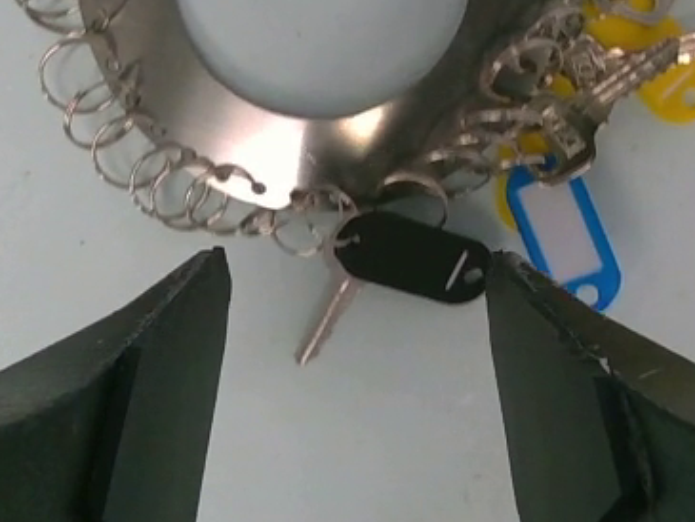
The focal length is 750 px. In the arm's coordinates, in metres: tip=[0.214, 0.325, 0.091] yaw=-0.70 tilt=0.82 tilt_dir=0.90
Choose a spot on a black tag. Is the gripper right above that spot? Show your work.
Black tag: pixel (389, 250)
Going straight down, the gripper lands at: (368, 224)
Gap right in the picture ≈ 0.006 m
Gap up in the picture ≈ -0.008 m
Picture right, in the arm's axes = (cos(yaw), sin(yaw)) = (cos(-0.70), sin(-0.70)) = (0.765, -0.644)
Picture up, in the arm's axes = (-sin(yaw), cos(yaw)) = (0.644, 0.765)
Move = gap right * picture right + gap up * picture up = 0.006 * (0.765, -0.644) + (-0.008) * (0.644, 0.765) = (-0.001, -0.010) m
New position = tip + move = (0.214, 0.325) + (-0.001, -0.010) = (0.213, 0.315) m
Distance to move = sqrt((-0.001)^2 + (-0.010)^2) = 0.010 m
Lined up (within 0.02 m)? 0.010 < 0.02, so yes
